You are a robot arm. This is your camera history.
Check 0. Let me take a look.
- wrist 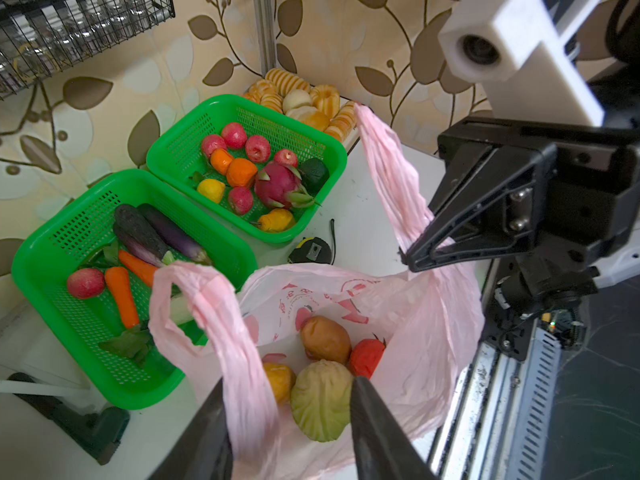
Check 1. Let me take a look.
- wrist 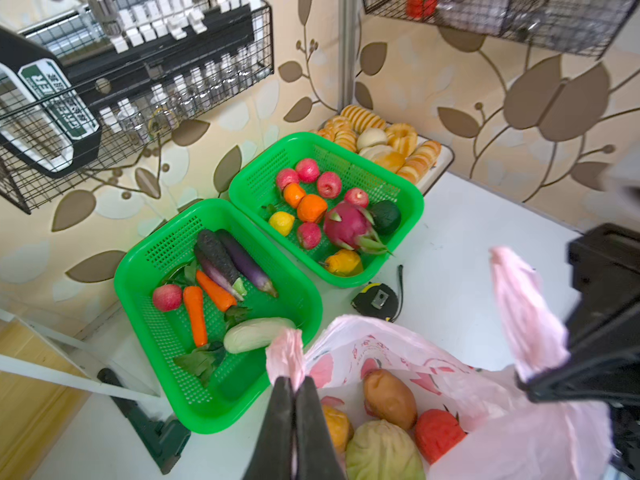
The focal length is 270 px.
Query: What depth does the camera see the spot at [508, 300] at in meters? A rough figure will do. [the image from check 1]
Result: About 0.14 m
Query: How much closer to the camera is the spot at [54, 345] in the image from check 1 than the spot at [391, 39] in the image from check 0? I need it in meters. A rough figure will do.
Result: 0.26 m
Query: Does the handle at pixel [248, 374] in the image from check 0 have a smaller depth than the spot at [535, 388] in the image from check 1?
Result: Yes
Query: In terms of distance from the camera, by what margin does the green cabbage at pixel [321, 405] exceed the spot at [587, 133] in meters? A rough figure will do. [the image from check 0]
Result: About 0.20 m
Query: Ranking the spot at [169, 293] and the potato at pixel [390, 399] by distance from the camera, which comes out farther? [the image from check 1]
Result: The spot at [169, 293]
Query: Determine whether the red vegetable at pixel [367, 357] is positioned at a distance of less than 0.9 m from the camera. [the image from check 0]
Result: Yes
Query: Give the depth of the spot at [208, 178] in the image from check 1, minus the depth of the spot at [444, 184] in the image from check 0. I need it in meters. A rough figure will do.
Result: 0.43 m
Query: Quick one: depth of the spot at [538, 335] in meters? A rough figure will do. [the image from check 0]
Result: About 0.49 m
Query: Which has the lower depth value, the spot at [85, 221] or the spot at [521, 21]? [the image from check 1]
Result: The spot at [521, 21]
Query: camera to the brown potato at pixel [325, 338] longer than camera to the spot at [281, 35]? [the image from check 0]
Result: No
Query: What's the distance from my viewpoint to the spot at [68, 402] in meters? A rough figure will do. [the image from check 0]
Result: About 0.39 m
